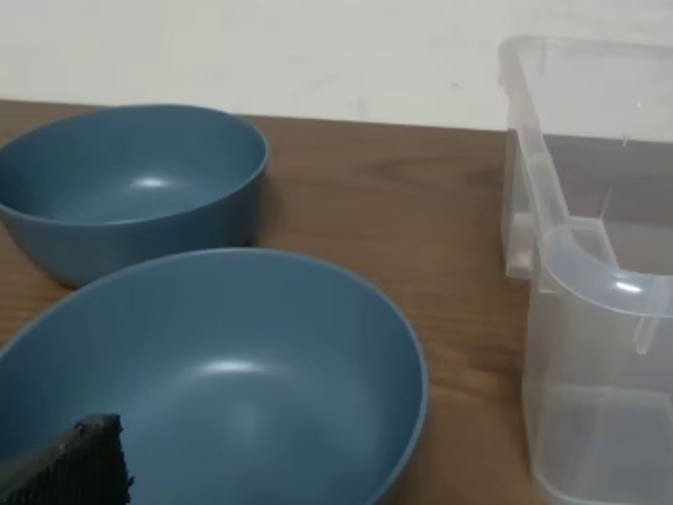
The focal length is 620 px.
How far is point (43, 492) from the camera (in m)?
0.077
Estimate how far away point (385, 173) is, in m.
0.529
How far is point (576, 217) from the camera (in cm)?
46.2
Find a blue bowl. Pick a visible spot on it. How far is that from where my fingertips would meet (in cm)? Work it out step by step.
Where the fingertips would meet: at (403, 443), depth ≈ 9.5 cm
Blue bowl: at (123, 186), depth ≈ 46.2 cm
Ahead = object depth - fingertip depth = 46.2 - 9.5 = 36.7 cm
Right of the fingertips ≈ -21.3 cm
Down from the fingertips ≈ -6.1 cm
Straight-line distance = √(ahead² + right² + down²) = √(36.7² + (-21.3)² + (-6.1)²) = 42.9 cm
